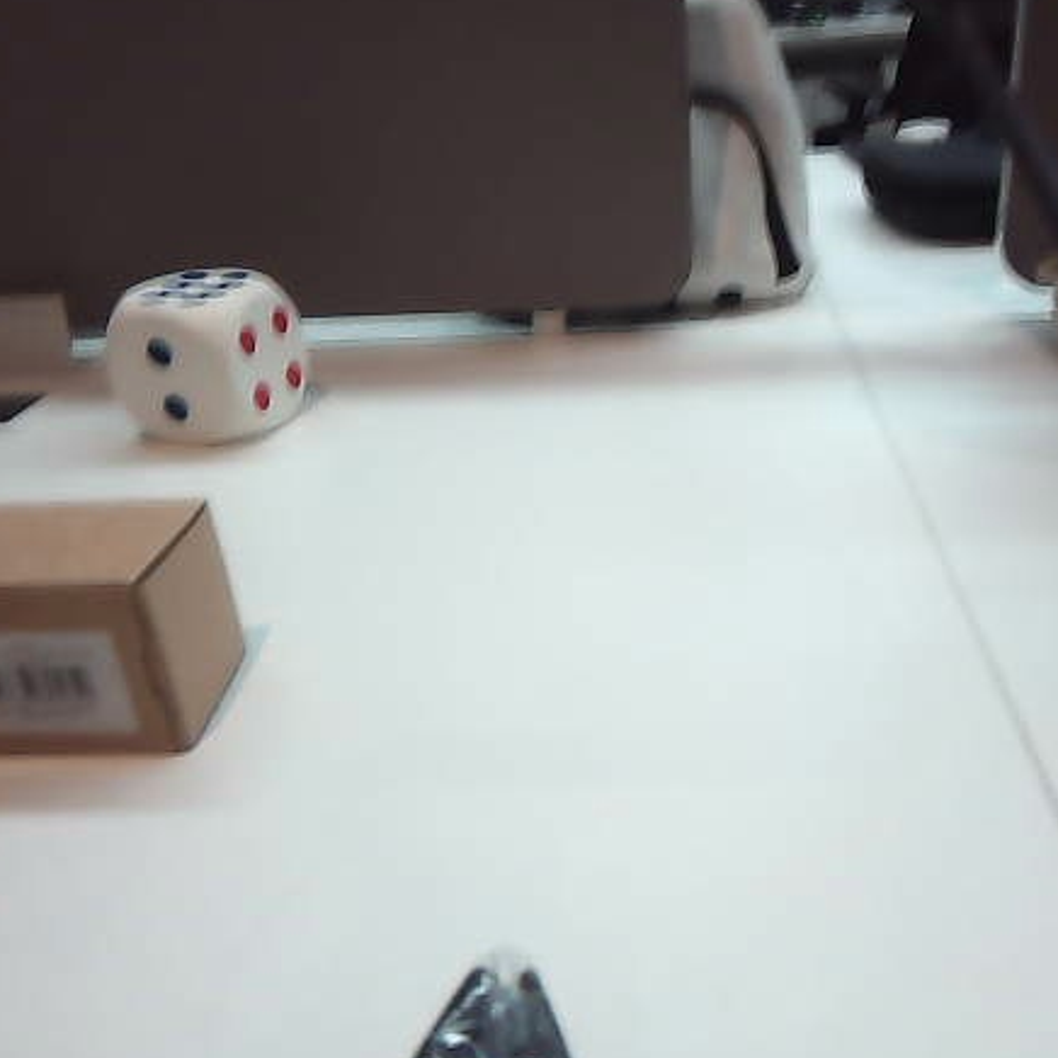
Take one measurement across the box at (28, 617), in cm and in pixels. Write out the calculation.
Actual span: about 8.6 cm
Endpoints: (28, 505), (30, 750)
Span in pixels = sqrt((30 - 28)^2 + (750 - 505)^2) = 245 px
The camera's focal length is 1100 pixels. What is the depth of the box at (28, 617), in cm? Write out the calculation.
Depth = focal length * actual span / span in pixels = 1100 * 8.6 / 245 = 38.6 cm
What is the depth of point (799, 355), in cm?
70.8
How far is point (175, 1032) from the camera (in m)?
0.276
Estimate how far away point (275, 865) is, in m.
0.327
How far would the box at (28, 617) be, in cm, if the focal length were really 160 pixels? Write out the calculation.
Depth = focal length * actual span / span in pixels = 160 * 8.6 / 245 = 5.6 cm
